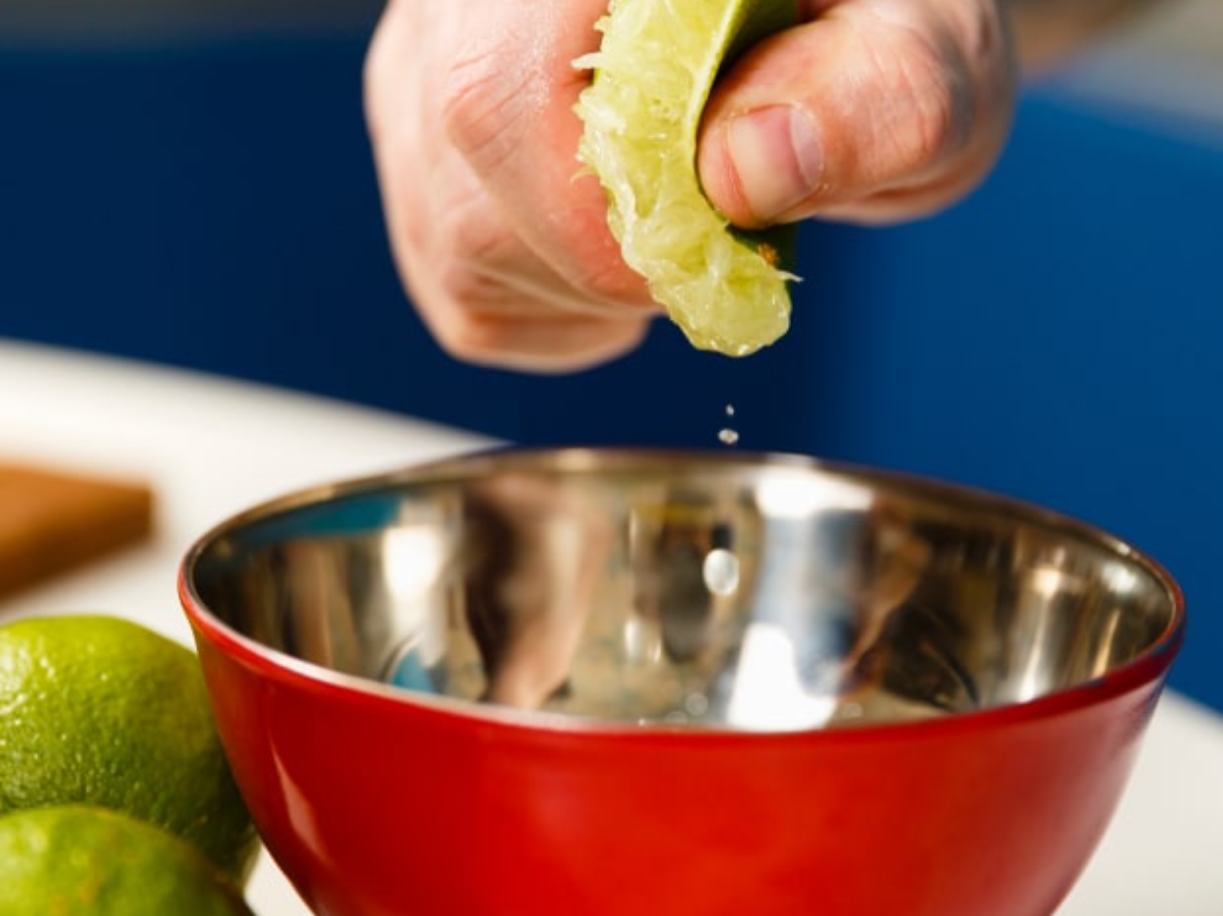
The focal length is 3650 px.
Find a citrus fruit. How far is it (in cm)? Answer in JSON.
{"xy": [671, 79], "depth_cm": 53.4}
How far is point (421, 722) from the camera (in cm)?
47.2
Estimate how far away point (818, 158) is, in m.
0.53
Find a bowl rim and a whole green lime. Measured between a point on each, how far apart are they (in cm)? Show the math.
Bowl rim: at (665, 730), depth: about 46.1 cm
Whole green lime: at (75, 734), depth: about 51.3 cm
Gap in the image plane: about 8.2 cm
Depth gap = 51.3 - 46.1 = 5.2 cm
Straight-line distance = sqrt(gap in the image plane^2 + depth gap^2) = sqrt(8.2^2 + 5.2^2) = 9.7 cm
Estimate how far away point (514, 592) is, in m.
0.57
